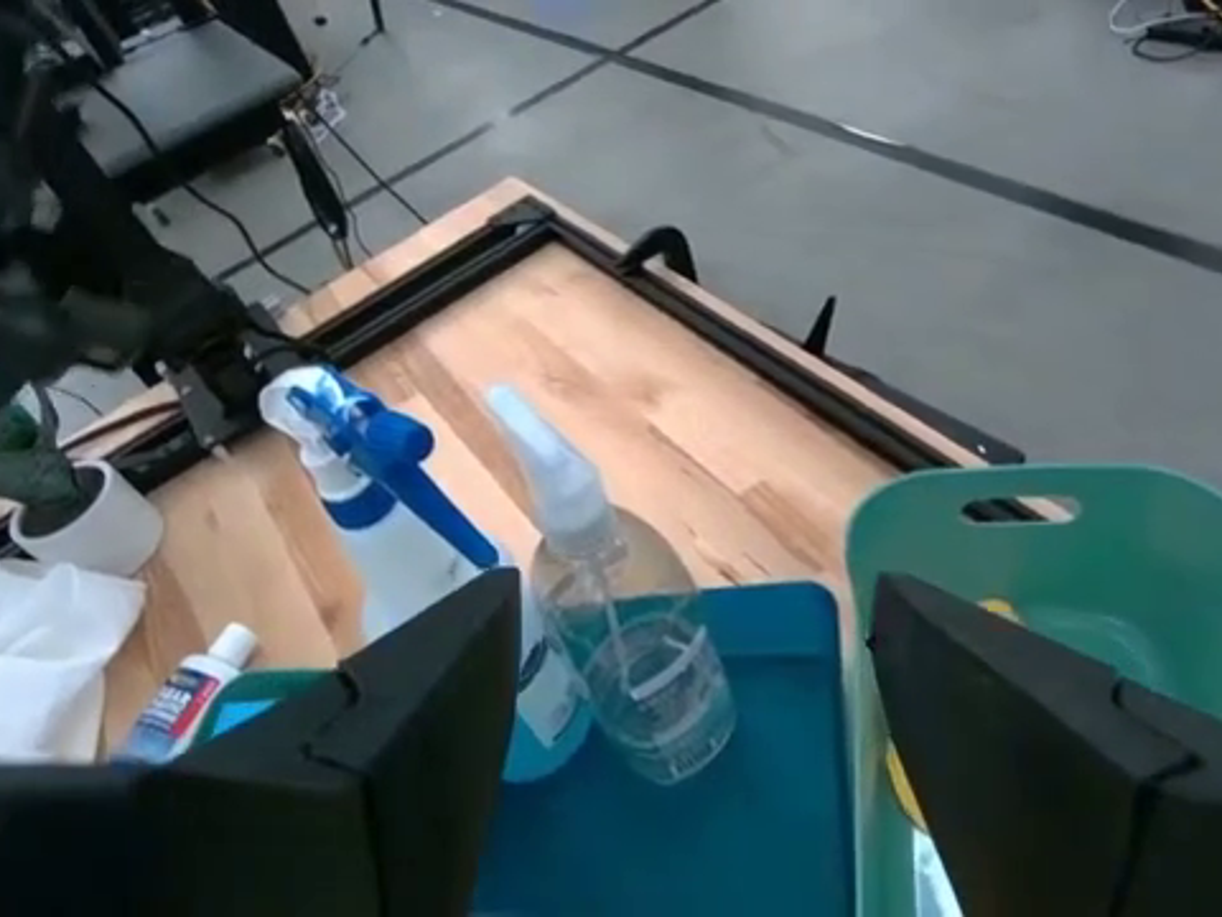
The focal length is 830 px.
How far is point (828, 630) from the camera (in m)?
0.50
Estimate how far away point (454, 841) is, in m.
0.08
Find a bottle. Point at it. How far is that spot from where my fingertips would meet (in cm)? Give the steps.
Where the fingertips would meet: at (703, 603), depth: about 10.9 cm
Bottle: at (612, 587), depth: about 37.9 cm
Forward = object depth - fingertip depth = 37.9 - 10.9 = 27.0 cm
Right of the fingertips: about -1.5 cm
Down from the fingertips: about 3.8 cm
Distance = sqrt(forward^2 + right^2 + down^2) = sqrt(27.0^2 + (-1.5)^2 + 3.8^2) = 27.3 cm
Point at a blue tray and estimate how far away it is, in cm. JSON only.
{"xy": [617, 844], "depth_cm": 47.8}
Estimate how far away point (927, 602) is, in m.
0.09
